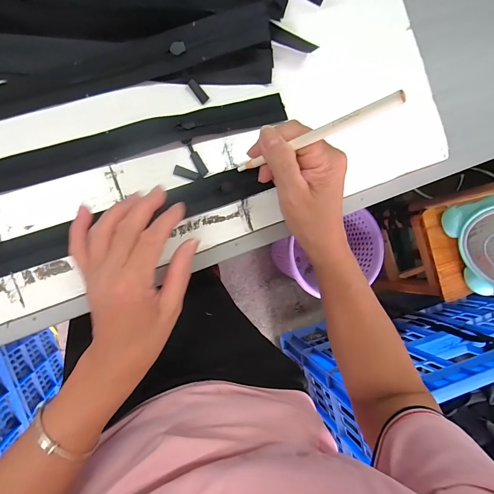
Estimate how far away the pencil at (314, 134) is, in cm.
24.4
